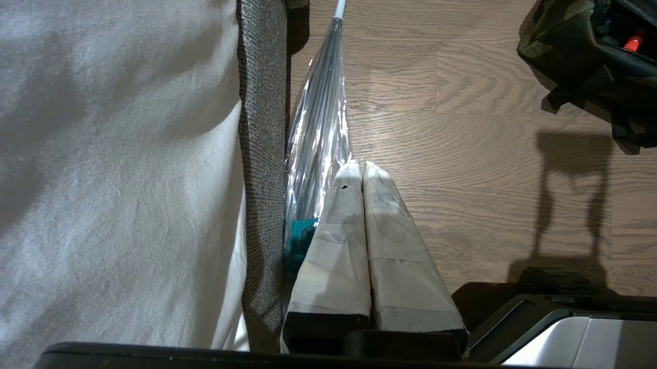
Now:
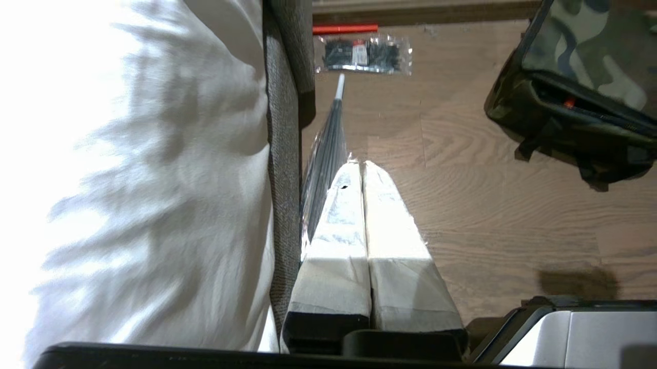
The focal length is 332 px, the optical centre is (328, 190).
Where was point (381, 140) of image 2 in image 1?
[387, 76]
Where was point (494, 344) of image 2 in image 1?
[492, 335]
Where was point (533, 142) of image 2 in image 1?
[570, 94]
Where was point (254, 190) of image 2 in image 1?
[212, 194]
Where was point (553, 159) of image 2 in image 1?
[584, 113]
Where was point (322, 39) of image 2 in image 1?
out of view
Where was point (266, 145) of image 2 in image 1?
[235, 105]
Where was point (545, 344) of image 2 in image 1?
[554, 350]
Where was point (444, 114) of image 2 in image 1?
[466, 46]
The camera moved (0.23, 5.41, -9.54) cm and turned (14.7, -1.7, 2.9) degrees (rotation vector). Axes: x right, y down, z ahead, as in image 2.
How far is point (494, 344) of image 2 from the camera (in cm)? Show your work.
Match in image 1: (492, 335)
Lens distortion: small
Without the rotation = (492, 335) rotated by (-14.7, 1.7, -2.9) degrees = (544, 445)
Parallax in y = 445 − 344 = 101 px
Pixels from centre = 445 − 190 = 255 px
Depth = (focal length × move down − pixels from centre × move ahead) ÷ parallax = (332 × 5.41 − 255 × (-9.54)) ÷ 101 = (1796.12 − (-2432.7)) ÷ 101 = 4228.82 ÷ 101 = 41.9 cm
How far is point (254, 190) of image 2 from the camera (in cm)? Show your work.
Match in image 1: (212, 194)
Lens distortion: small
Without the rotation = (212, 194) rotated by (-14.7, 1.7, -2.9) degrees = (221, 287)
Parallax in y = 287 − 190 = 97 px
Pixels from centre = 287 − 190 = 97 px
Depth = (focal length × move down − pixels from centre × move ahead) ÷ parallax = (332 × 5.41 − 97 × (-9.54)) ÷ 97 = (1796.12 − (-925.38)) ÷ 97 = 2721.5 ÷ 97 = 28.1 cm
